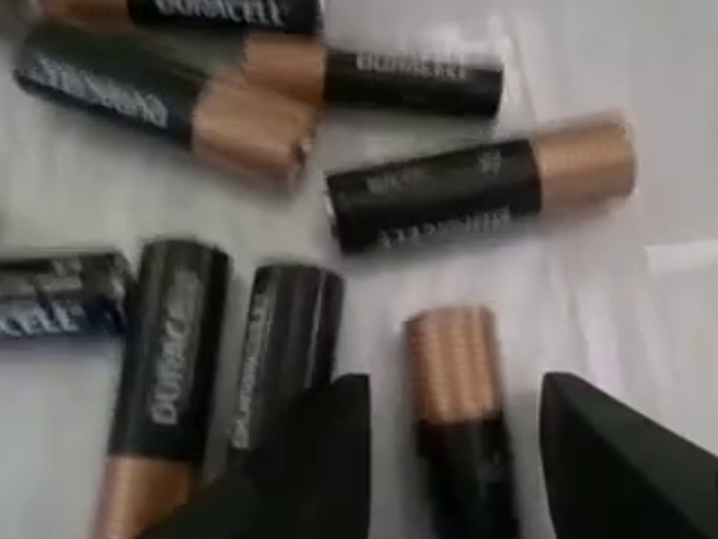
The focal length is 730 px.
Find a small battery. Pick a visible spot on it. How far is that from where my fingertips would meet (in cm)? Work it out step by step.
Where the fingertips would meet: pixel (460, 414), depth ≈ 10.9 cm
Small battery: pixel (180, 290), depth ≈ 10.5 cm
Ahead = object depth - fingertip depth = 10.5 - 10.9 = -0.4 cm
Right of the fingertips ≈ -4.1 cm
Down from the fingertips ≈ -1.8 cm
Distance = √(ahead² + right² + down²) = √((-0.4)² + (-4.1)² + (-1.8)²) = 4.5 cm
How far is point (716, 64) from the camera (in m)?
0.134
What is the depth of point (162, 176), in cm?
12.3
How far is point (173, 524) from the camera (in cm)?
6.3
